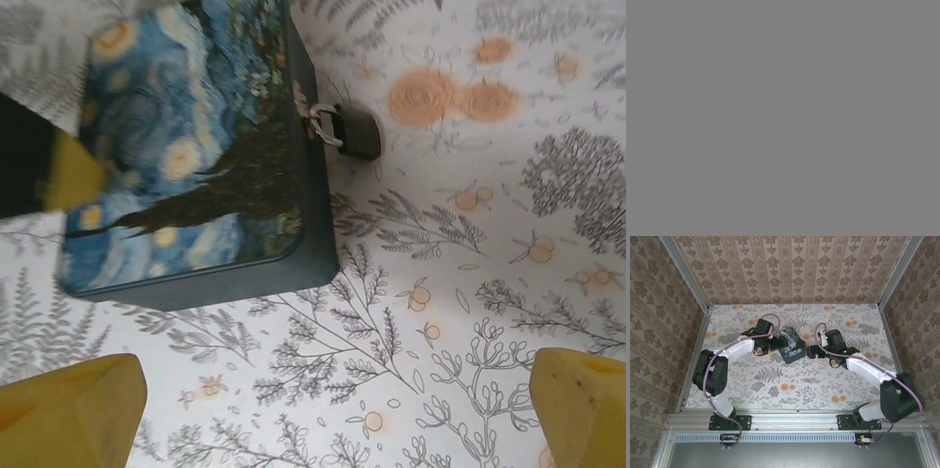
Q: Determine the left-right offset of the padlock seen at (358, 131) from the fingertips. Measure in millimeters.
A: right by 16 mm
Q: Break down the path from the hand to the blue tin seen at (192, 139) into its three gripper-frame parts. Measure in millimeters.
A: left by 71 mm, up by 17 mm, forward by 136 mm
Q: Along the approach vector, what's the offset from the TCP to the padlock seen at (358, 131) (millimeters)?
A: 175 mm
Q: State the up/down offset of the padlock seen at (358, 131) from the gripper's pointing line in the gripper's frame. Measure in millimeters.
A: up by 11 mm
